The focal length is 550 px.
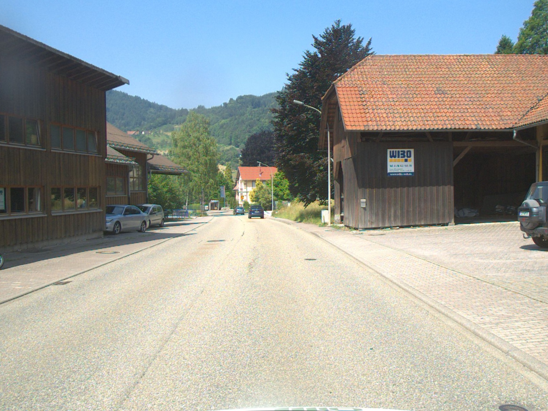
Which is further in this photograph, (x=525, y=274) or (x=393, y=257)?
(x=393, y=257)

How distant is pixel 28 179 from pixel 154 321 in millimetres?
15344

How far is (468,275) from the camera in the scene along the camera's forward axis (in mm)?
10713

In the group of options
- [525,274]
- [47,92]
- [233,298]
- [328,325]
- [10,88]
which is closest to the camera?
[328,325]

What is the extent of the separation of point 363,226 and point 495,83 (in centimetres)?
1017

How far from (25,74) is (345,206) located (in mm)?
17033

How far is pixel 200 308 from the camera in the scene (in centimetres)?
809

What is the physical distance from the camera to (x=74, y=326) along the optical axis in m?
7.31

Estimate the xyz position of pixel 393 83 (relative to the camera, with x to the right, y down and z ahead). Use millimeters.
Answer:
(6146, -5949, 28182)

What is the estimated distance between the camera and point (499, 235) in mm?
20625

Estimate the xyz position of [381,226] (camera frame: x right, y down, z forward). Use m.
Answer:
(5.26, 0.99, 26.94)

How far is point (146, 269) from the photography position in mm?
13738

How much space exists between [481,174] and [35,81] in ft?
86.1

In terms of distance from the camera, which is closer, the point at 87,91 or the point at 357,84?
the point at 87,91

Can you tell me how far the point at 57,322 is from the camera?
7579mm

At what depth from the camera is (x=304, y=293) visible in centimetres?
963

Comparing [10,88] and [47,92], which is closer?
[10,88]

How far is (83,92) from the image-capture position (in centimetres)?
2438

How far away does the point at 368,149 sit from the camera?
26.7m

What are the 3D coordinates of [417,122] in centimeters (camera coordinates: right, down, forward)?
(670, -369, 2557)

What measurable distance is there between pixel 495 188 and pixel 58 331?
109 ft

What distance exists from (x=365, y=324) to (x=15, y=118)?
17.2 meters

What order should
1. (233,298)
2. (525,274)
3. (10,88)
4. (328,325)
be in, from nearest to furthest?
(328,325)
(233,298)
(525,274)
(10,88)
